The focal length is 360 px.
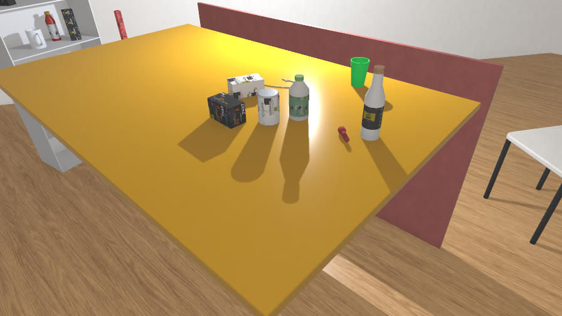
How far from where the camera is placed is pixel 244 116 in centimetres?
122.3

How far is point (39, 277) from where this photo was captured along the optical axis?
5.880 ft

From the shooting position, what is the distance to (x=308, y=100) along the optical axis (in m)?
1.22

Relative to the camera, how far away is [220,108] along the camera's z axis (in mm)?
1197

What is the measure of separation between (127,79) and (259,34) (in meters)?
0.86

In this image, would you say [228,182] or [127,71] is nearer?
[228,182]

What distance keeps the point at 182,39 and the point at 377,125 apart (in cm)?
143.6

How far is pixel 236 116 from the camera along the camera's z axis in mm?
1198

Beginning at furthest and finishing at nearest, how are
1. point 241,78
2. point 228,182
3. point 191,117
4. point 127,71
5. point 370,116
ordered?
point 127,71 > point 241,78 > point 191,117 > point 370,116 > point 228,182

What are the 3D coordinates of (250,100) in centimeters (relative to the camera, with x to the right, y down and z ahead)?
(-11.9, -22.6, 138.7)

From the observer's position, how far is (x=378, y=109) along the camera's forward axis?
1.06m

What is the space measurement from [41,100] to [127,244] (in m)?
0.90

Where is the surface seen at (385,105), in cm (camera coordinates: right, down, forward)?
(39.1, -19.9, 133.1)

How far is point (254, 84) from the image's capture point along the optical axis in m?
1.39

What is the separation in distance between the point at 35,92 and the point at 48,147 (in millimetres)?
1114

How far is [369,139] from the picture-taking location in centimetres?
112.4

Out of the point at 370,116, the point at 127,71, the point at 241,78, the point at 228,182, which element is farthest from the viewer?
the point at 127,71

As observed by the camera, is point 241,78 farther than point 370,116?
Yes

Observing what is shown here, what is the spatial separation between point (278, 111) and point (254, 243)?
543 mm

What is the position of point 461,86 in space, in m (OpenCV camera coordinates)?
(0.740, -0.295, 1.459)

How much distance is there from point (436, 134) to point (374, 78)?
1.002 feet

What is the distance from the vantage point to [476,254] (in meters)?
1.86
